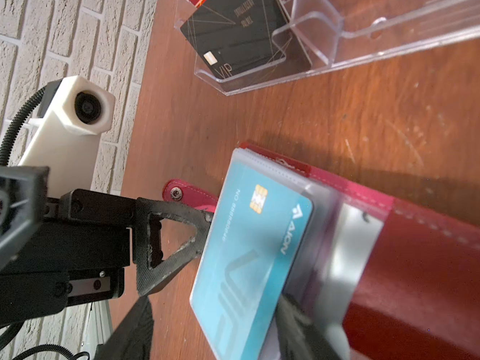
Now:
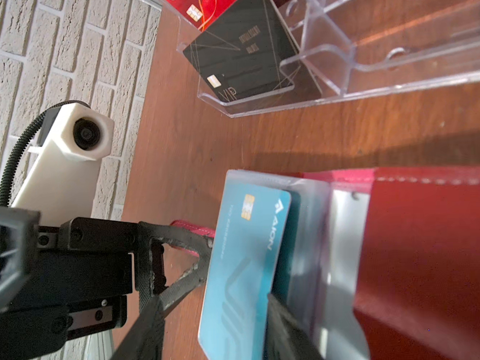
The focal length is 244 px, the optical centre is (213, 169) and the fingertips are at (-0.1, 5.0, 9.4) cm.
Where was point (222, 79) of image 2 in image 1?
[218, 56]
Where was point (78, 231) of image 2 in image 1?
[78, 202]
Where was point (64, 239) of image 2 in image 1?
[65, 209]
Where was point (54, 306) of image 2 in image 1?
[55, 272]
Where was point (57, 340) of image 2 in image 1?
[59, 303]
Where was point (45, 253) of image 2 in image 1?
[47, 222]
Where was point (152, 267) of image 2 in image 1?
[150, 241]
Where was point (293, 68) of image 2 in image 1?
[284, 39]
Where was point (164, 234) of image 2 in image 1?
[163, 209]
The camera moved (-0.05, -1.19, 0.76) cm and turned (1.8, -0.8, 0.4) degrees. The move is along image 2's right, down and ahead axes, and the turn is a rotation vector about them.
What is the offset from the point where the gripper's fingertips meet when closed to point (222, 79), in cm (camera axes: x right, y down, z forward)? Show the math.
Match in image 1: (218, 56)
Lens distortion: small
With the camera's turn undone = (218, 56) rotated by (-1.8, 0.8, -0.4) degrees = (221, 65)
Disparity in y = 65 - 79 = -14 px
Pixels from centre = 65 - 169 = -104 px
Depth = (focal length * move down - pixels from centre * move ahead) / disparity = (244 * (-1.19) - (-104) * 0.76) / (-14) = (-290.36 - (-79.04)) / (-14) = -211.32 / (-14) = 15.1 cm
Right of the camera ~ 0.5 cm
Down from the camera ~ -5.2 cm
From the fingertips = (right, down, depth) - fingertips = (0.5, -5.2, 15.1) - (-0.1, 5.0, 9.4) = (0.6, -10.2, 5.7) cm
Would the fingertips close on that exact spot? no
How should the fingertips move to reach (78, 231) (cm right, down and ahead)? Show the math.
Match in image 1: (78, 202)
Lens distortion: small, but non-square pixels can throw off triangulation
Estimated depth ~ 15.6 cm
Right of the camera ~ -8.6 cm
Down from the camera ~ 3.7 cm
From the fingertips = (right, down, depth) - fingertips = (-8.6, 3.7, 15.6) - (-0.1, 5.0, 9.4) = (-8.5, -1.3, 6.2) cm
Would the fingertips close on that exact spot? no
